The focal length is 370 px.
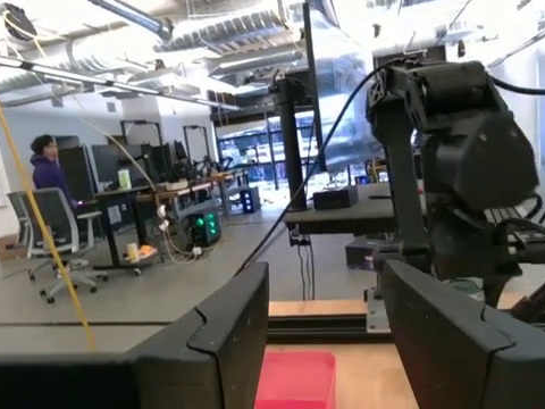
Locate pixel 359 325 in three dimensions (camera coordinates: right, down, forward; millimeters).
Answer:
(155, 215, 643)

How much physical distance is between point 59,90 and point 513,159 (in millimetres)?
6032

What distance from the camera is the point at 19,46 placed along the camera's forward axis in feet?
13.670

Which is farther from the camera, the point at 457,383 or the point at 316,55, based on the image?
the point at 316,55

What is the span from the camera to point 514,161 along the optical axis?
10.83 inches

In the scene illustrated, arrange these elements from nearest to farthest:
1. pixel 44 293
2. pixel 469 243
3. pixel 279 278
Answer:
pixel 469 243 < pixel 279 278 < pixel 44 293

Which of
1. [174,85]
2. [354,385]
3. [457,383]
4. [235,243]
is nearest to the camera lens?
[457,383]

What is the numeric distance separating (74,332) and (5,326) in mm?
793

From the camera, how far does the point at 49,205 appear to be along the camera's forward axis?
3.682 metres

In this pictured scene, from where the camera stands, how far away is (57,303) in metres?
3.495

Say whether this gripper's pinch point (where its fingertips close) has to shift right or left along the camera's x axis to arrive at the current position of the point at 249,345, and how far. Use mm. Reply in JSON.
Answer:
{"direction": "left", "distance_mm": 20}

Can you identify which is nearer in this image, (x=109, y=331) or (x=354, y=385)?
(x=354, y=385)

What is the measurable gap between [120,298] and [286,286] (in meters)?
1.578

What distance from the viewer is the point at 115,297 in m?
3.508

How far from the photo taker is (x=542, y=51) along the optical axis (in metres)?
4.609

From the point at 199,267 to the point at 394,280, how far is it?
160.10 inches

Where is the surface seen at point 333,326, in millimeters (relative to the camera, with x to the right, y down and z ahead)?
(110, 219, 653)

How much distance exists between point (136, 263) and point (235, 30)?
279.0 cm

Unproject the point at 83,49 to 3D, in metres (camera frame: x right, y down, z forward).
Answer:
(-2.147, -1.766, 4.274)

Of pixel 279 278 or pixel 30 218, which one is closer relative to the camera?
pixel 279 278

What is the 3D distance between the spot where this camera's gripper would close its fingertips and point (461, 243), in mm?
264

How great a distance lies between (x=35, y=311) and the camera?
11.057 ft

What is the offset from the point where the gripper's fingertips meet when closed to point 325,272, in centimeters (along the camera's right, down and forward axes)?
(46.8, 59.3, 320.9)

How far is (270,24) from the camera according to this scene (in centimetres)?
392.5

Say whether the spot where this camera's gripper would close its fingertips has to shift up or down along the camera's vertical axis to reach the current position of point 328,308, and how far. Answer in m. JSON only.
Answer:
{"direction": "down", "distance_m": 0.191}

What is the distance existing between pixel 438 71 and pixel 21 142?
6.140 m

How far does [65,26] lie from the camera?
13.720 ft
